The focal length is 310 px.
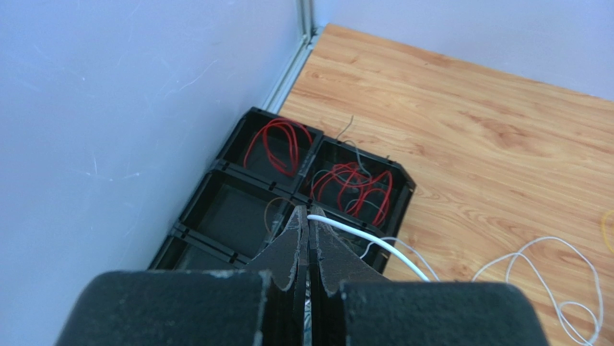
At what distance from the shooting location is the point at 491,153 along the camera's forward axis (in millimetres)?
580

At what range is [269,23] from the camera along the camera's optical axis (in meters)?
0.596

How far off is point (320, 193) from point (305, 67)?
29.4 centimetres

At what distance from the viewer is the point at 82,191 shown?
34.3cm

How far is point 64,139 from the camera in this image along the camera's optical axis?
0.302 meters

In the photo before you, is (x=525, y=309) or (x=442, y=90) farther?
(x=442, y=90)

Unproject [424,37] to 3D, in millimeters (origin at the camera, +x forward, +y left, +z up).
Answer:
(655, -240, 293)

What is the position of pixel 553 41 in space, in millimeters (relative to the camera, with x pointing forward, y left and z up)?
(554, -435, 242)

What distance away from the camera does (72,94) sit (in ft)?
0.965

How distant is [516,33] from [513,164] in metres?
0.240

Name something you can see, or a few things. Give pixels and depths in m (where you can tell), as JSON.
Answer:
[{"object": "black tray", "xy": [216, 173], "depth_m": 0.545}, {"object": "white cable", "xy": [378, 240]}]

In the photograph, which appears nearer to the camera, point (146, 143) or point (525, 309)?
point (525, 309)

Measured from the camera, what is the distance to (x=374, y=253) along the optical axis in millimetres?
489

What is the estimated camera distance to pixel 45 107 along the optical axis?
0.276 metres

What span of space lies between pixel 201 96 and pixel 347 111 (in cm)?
28.5

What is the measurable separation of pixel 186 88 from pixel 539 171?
0.615 metres

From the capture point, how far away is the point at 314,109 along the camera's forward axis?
2.091 ft

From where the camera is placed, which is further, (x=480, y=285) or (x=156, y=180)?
(x=156, y=180)
